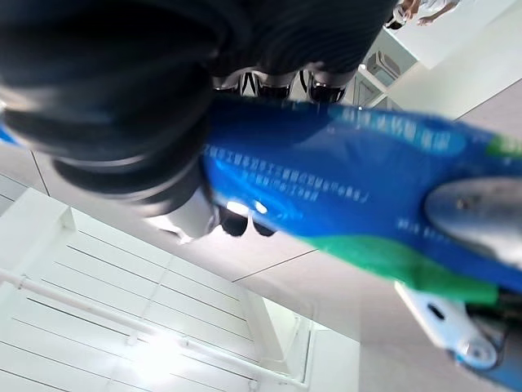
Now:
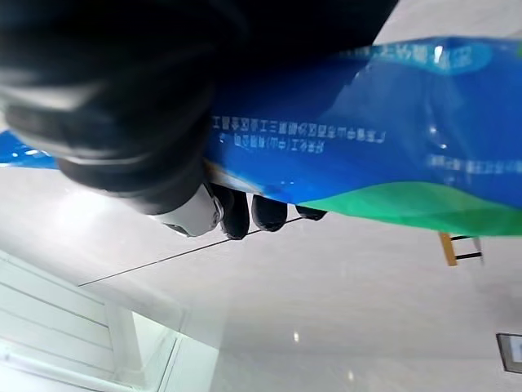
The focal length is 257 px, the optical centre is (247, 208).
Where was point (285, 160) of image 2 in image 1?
moved
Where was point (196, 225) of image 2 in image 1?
on the gripper
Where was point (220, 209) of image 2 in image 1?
on the gripper
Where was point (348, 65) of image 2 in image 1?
moved
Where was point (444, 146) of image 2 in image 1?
moved
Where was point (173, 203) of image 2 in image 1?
on the gripper
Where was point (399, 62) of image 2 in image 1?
moved
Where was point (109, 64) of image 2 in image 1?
on the gripper
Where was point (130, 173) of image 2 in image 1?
on the gripper
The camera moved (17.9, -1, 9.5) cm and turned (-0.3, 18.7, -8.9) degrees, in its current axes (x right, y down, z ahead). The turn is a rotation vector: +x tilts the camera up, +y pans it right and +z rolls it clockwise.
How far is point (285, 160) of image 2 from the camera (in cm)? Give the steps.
Match in image 1: it moved, so can't triangulate
Estimated depth ≈ 7.0 cm
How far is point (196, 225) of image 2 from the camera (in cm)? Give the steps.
Match in image 1: it moves with the camera, so can't triangulate
Estimated depth ≈ 10.1 cm
